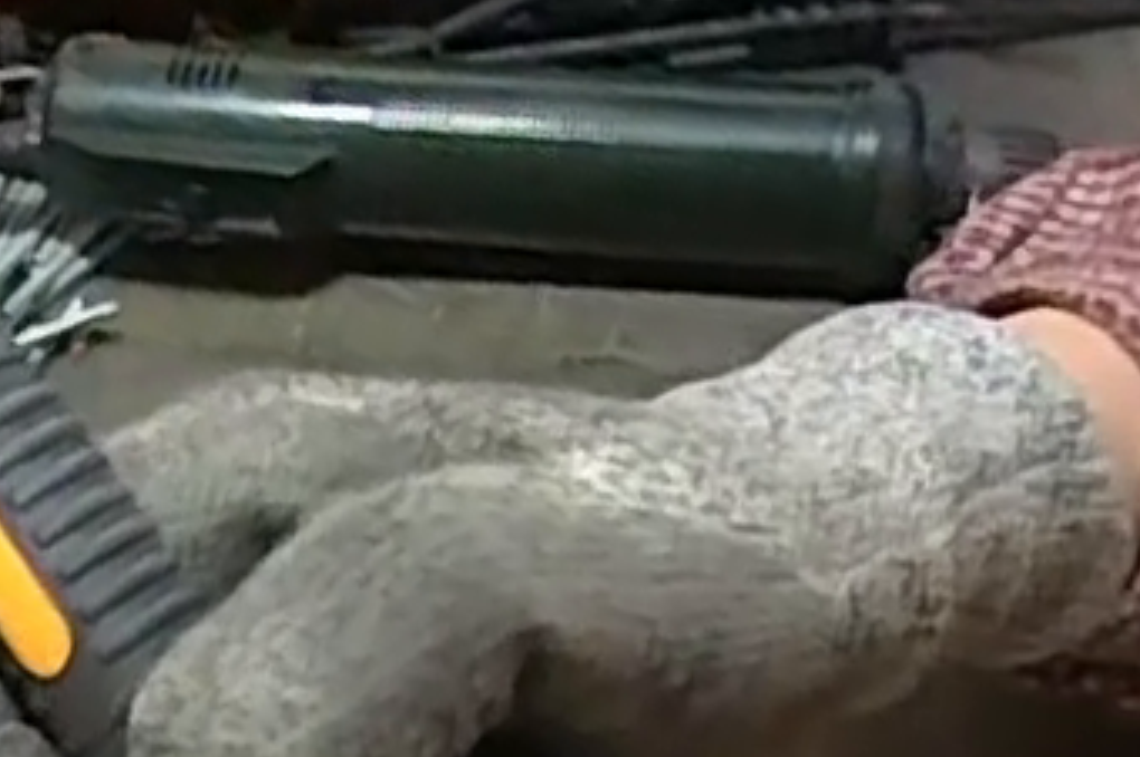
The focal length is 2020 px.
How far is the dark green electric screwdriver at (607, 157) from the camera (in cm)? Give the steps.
Opposite edges: (37, 118), (1031, 170)
Physical span across the line of sight ≈ 21.5 cm
Apparent span = √((1031 − 37)² + (170 − 118)²) = 995 px
Distance = focal length × physical span ÷ apparent span = 2020 × 21.5 ÷ 995 = 43.6 cm
